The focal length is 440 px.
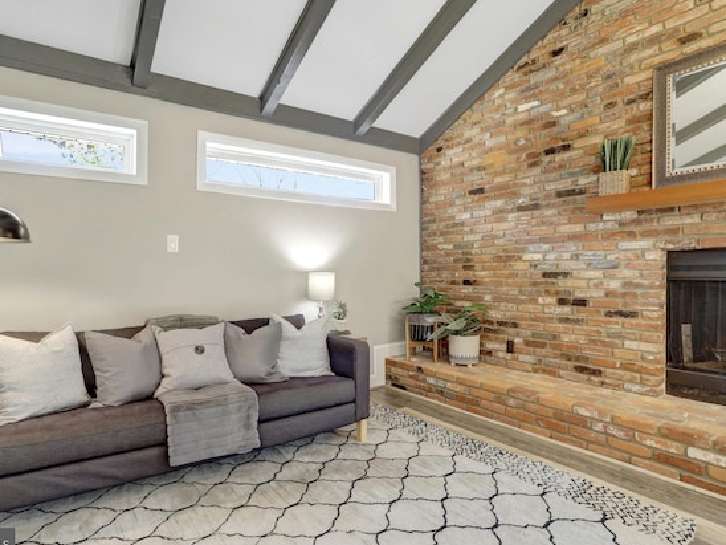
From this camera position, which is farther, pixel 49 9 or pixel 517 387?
pixel 517 387

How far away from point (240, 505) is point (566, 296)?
9.16 feet

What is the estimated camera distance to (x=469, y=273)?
429 cm

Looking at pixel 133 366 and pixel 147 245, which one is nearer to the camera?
pixel 133 366

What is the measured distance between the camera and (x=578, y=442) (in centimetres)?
287

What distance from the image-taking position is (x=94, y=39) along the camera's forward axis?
8.98ft

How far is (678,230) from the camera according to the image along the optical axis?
117 inches

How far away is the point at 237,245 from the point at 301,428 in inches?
61.8

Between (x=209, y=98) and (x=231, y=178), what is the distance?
24.3 inches

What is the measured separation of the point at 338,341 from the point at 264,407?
737 millimetres

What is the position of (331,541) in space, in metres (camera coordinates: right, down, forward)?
(-0.13, 1.13, 1.85)

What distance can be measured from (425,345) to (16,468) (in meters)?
3.15

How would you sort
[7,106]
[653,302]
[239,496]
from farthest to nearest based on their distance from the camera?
[653,302]
[7,106]
[239,496]

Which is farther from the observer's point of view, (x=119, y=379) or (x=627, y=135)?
(x=627, y=135)

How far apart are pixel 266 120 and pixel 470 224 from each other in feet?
6.88

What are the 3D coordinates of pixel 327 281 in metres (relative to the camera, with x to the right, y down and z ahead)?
(-0.30, 0.08, 3.68)

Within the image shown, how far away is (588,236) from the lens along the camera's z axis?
11.2 ft

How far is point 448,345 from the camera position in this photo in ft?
13.7

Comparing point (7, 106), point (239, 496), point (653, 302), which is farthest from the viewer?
point (653, 302)

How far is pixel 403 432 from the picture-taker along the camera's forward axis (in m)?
3.09

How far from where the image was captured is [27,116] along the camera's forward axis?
2.72m

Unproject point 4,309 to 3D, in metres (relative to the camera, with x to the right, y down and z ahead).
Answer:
(-2.17, 0.22, 2.59)

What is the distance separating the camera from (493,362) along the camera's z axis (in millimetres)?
4053
